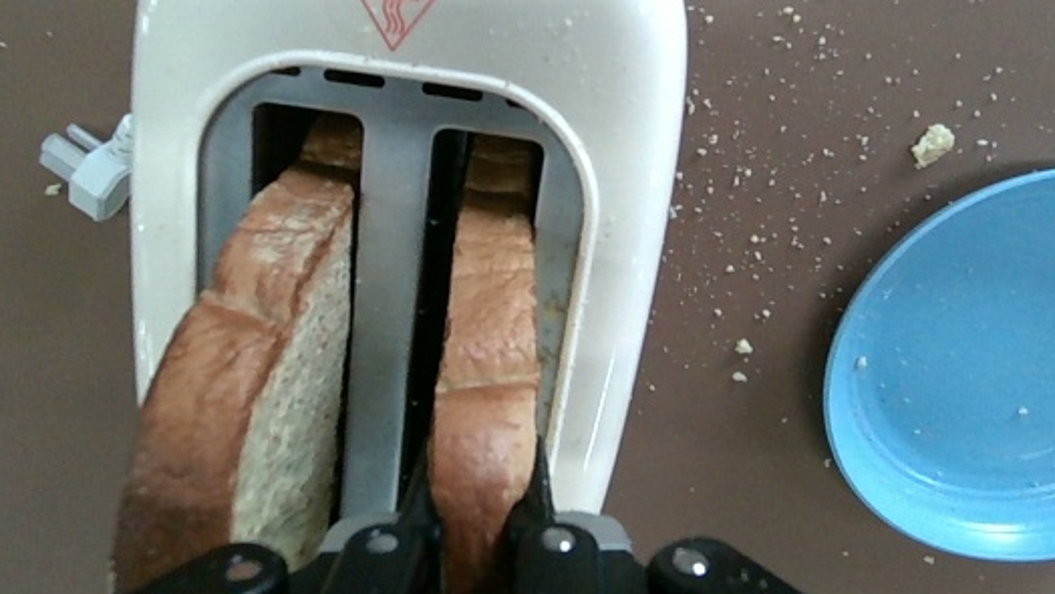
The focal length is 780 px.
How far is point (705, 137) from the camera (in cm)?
33.6
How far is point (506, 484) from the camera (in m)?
0.126
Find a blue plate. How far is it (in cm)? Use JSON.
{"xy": [999, 387], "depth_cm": 36.3}
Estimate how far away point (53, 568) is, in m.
0.424
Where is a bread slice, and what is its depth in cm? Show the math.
Pixel: (490, 373)
Endpoints: (439, 368), (537, 377)
Apparent size = sqrt((537 - 439)**2 + (377 - 368)**2) = 98 px
True size ~ 1.8 cm
Depth = focal length * true size / apparent size = 780 * 1.8 / 98 = 14.3 cm
